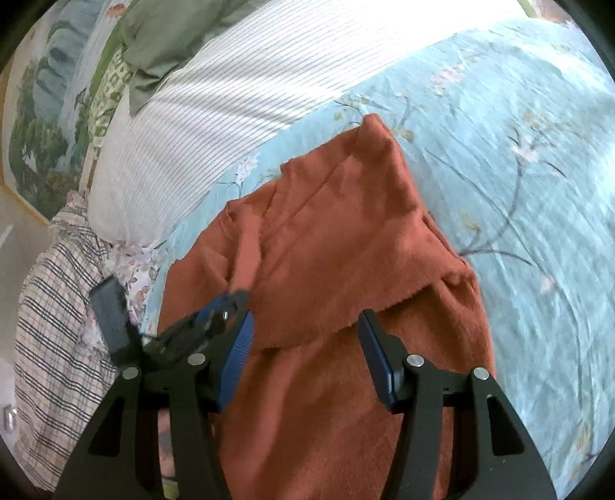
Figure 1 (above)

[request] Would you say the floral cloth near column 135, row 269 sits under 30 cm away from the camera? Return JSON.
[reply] {"answer": false}
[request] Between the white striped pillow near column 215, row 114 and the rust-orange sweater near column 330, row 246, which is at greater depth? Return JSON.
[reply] {"answer": "white striped pillow"}
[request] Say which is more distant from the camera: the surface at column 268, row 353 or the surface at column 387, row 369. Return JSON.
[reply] {"answer": "surface at column 268, row 353"}
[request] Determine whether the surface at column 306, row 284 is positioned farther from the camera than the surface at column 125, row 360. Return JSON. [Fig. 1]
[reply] {"answer": true}
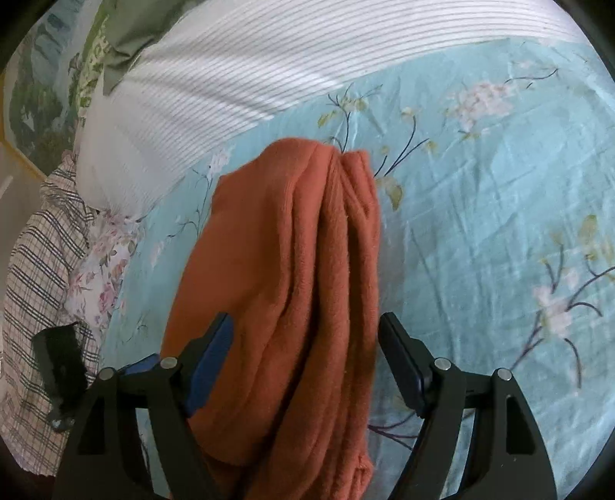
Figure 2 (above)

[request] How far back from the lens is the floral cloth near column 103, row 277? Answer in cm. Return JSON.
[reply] {"answer_cm": 55.0}
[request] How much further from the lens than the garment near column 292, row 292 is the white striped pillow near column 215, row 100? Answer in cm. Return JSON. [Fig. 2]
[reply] {"answer_cm": 19.0}
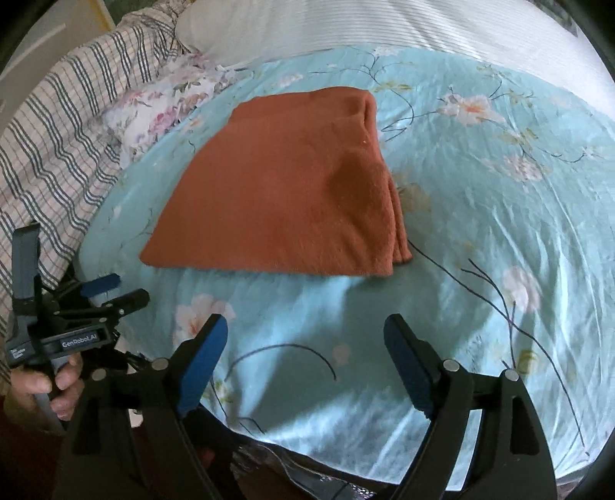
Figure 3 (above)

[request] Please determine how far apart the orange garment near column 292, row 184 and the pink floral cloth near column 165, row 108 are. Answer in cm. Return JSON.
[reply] {"answer_cm": 60.3}
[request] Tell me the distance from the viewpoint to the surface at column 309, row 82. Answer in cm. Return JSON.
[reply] {"answer_cm": 38.3}
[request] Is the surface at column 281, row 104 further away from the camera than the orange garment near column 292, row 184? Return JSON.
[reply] {"answer": true}
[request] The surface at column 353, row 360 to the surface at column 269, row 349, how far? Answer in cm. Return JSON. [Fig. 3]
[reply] {"answer_cm": 5.9}
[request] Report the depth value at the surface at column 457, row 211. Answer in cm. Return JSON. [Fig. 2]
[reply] {"answer_cm": 11.4}
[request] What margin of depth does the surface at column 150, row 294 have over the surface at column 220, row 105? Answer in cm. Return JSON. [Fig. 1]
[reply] {"answer_cm": 21.8}
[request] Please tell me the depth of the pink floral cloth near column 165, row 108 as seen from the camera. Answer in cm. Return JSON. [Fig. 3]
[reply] {"answer_cm": 48.7}
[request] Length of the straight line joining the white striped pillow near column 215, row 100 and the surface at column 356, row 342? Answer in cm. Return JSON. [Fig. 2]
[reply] {"answer_cm": 39.2}
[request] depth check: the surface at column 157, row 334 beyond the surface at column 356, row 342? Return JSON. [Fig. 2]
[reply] {"answer": true}
